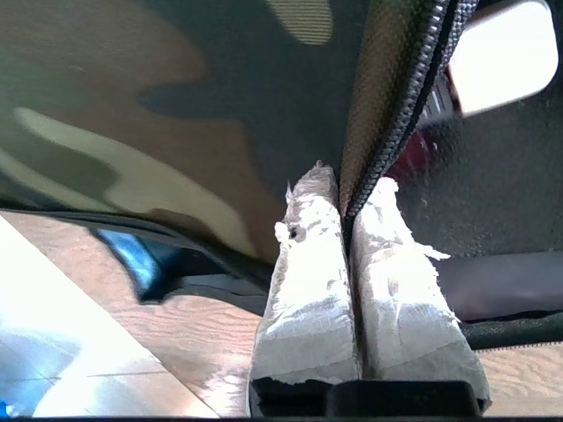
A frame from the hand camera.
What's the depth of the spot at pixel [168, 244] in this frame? Approx. 51.7 cm
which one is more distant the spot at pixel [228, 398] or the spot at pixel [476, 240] The spot at pixel [228, 398]
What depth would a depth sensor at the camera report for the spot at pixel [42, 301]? Approx. 80.0 cm
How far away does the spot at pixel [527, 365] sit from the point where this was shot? Approx. 39.6 cm
